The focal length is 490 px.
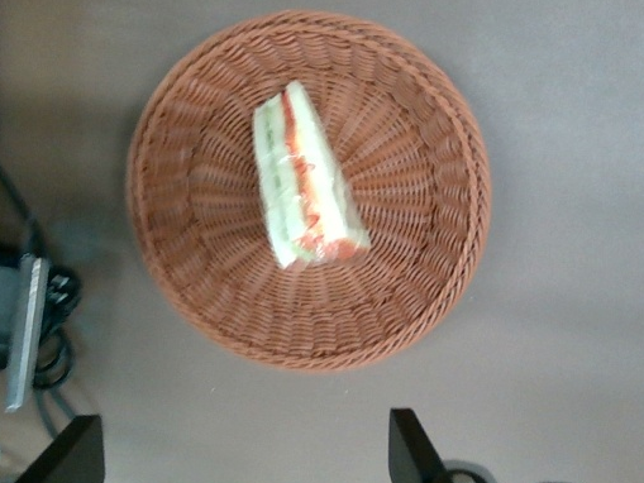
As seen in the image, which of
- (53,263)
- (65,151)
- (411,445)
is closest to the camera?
(411,445)

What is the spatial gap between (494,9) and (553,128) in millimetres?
108

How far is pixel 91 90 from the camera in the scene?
43.3 centimetres

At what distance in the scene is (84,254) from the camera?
1.573ft

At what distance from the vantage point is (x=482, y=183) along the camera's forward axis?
14.52 inches

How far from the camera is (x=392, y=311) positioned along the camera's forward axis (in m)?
0.43

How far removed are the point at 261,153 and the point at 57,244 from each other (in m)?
0.25

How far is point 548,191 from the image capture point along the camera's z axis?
0.42 meters

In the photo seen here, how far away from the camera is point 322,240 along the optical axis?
0.32 metres

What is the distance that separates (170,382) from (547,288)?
38.5 cm

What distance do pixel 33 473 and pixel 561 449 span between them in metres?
0.52

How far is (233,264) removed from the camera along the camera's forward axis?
45.9 centimetres

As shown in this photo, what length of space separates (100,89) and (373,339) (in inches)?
12.87

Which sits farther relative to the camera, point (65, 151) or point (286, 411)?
point (286, 411)

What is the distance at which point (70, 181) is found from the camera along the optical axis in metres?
0.46

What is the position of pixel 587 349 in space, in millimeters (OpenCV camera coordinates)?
(250, 102, 460)

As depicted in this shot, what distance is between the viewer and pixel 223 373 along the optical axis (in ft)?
1.65

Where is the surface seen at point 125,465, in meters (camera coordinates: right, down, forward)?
(-0.222, 0.254, 0.549)

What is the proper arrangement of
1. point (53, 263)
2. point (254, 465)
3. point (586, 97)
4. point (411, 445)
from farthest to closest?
point (254, 465), point (53, 263), point (586, 97), point (411, 445)

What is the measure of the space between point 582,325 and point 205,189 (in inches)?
14.51

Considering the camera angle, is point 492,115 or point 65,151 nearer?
point 492,115

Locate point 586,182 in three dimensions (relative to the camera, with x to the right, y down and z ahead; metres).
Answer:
(0.225, -0.050, 0.418)

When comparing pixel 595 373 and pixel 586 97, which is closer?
pixel 586 97
